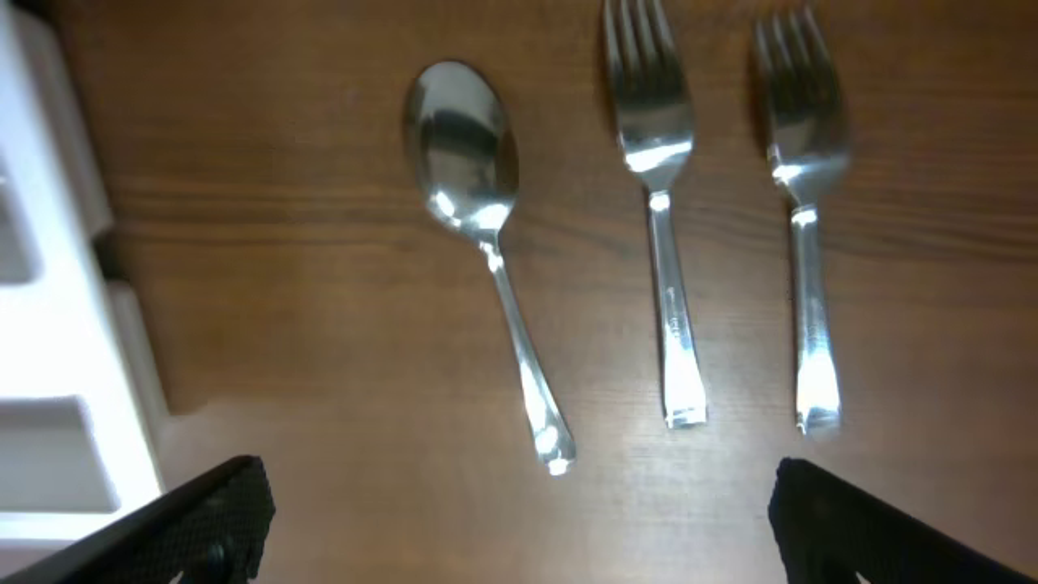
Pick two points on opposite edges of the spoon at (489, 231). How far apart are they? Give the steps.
Real span ≈ 19.3 cm
Edges: (434, 64), (568, 468)
Apparent span = √((568 - 434)² + (468 - 64)²) = 426 px
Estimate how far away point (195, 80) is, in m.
0.200
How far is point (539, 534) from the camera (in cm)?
27.8
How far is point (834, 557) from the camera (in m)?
0.077
